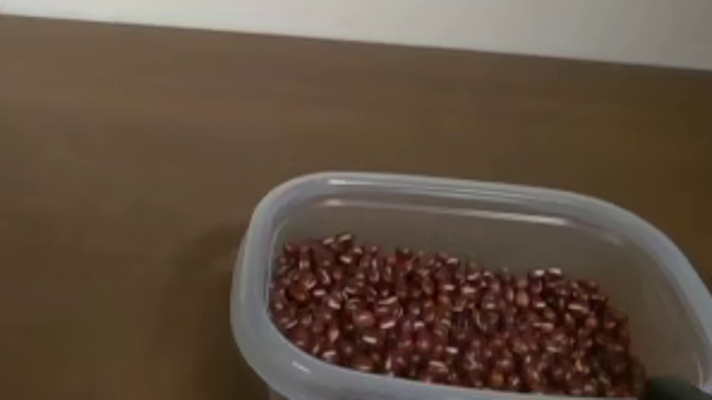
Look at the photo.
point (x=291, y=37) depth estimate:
618 millimeters
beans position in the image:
(x=456, y=317)
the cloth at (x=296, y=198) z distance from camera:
cloth not found
